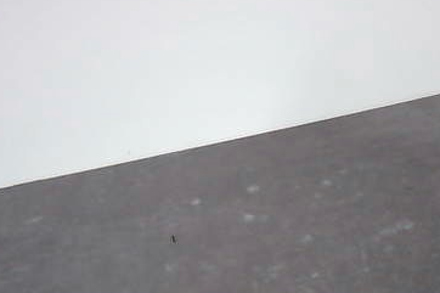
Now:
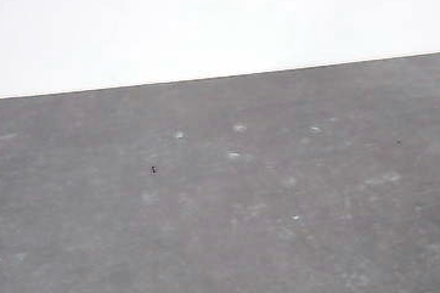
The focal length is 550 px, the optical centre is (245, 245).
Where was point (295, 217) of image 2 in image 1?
[314, 274]
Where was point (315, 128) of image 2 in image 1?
[326, 182]
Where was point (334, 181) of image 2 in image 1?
[349, 235]
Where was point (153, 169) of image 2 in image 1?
[173, 239]
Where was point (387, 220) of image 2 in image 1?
[404, 270]
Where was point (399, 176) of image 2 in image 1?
[412, 224]
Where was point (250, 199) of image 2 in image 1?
[269, 261]
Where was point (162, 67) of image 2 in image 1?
[174, 137]
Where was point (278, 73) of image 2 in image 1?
[286, 131]
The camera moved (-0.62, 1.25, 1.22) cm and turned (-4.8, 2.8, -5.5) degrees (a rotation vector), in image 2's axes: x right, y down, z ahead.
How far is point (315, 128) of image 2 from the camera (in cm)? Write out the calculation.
In image 1: (326, 182)
Lens distortion: small
With the camera's turn undone = (326, 182) rotated by (4.8, -2.8, 5.5) degrees = (307, 142)
Parallax in y = 142 - 128 = 14 px
Pixels from centre = 142 - 245 = -103 px
Depth = (focal length * move down - pixels from centre * move ahead) / parallax = (550 * 1.25 - (-103) * 1.22) / 14 = (687.5 - (-125.66)) / 14 = 813.16 / 14 = 58.1 cm
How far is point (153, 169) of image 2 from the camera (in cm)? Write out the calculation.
In image 1: (173, 239)
Lens distortion: small
With the camera's turn undone = (173, 239) rotated by (4.8, -2.8, 5.5) degrees = (148, 184)
Parallax in y = 184 - 169 = 15 px
Pixels from centre = 184 - 245 = -61 px
Depth = (focal length * move down - pixels from centre * move ahead) / parallax = (550 * 1.25 - (-61) * 1.22) / 15 = (687.5 - (-74.42)) / 15 = 761.92 / 15 = 50.8 cm
